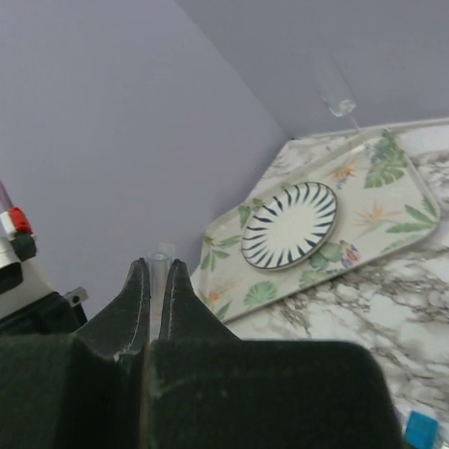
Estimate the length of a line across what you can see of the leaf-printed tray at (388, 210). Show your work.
Actual span ≈ 45.3 cm
Opposite edges: (199, 282), (417, 174)
Apparent span = √((417 - 199)² + (282 - 174)²) = 243 px
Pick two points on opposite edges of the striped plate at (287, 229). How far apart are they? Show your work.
Actual span ≈ 20.1 cm
Opposite edges: (251, 264), (329, 187)
Apparent span = √((329 - 251)² + (264 - 187)²) = 110 px
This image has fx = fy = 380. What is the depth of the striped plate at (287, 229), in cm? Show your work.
Depth = focal length × actual span / apparent span = 380 × 20.1 / 110 = 69.4 cm
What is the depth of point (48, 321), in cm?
27.0
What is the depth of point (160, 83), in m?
0.82
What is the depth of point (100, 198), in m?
0.79
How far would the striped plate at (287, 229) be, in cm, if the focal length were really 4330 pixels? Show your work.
Depth = focal length × actual span / apparent span = 4330 × 20.1 / 110 = 791.2 cm
